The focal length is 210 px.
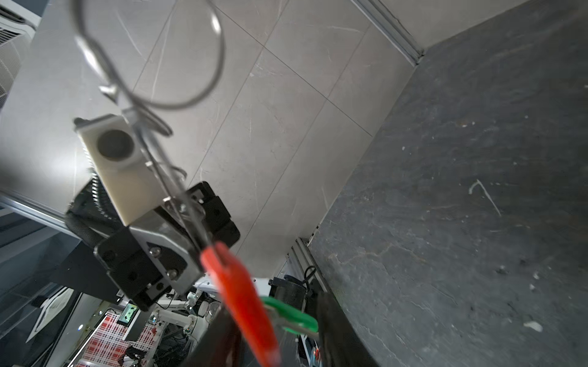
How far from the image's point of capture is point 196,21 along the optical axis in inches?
23.46

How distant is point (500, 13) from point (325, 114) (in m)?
0.440

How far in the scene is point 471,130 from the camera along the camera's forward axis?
0.389 metres

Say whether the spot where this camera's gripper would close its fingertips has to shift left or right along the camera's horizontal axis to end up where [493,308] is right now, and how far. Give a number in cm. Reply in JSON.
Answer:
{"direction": "right", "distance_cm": 26.3}

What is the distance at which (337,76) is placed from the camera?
69.3 centimetres

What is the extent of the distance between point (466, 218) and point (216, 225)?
0.377 m

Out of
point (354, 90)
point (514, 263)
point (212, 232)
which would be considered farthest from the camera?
point (354, 90)

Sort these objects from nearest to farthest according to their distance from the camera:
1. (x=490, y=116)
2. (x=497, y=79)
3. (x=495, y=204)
(x=495, y=204) → (x=490, y=116) → (x=497, y=79)

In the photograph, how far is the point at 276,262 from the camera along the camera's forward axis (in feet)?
2.593

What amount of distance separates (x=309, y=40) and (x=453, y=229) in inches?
24.54

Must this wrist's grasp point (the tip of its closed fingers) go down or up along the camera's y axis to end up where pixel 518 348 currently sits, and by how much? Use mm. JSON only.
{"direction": "down", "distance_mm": 116}

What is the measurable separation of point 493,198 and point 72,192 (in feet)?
3.278

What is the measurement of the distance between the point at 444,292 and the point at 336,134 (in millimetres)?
533

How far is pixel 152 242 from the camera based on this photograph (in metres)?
0.149

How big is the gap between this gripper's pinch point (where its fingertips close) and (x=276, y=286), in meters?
0.377

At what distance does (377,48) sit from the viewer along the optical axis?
0.697 meters

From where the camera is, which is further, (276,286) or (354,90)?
(354,90)

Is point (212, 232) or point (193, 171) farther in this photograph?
point (193, 171)

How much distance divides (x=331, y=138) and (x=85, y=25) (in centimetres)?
76.4

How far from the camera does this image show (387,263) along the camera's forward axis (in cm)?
40.6

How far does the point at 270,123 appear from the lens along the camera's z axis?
2.253 feet

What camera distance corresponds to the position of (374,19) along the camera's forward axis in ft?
2.184

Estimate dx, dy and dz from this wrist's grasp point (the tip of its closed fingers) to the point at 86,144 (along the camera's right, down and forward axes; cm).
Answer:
(-13.4, -7.6, 4.9)

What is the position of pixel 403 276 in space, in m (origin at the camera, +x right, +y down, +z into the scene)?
(0.219, 0.155, 0.367)

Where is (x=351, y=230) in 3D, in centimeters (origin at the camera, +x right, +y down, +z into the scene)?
(18.6, 11.7, 54.5)

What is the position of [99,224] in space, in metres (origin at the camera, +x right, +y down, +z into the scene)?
(-0.186, 0.039, 0.211)

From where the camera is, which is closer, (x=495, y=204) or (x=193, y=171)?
(x=495, y=204)
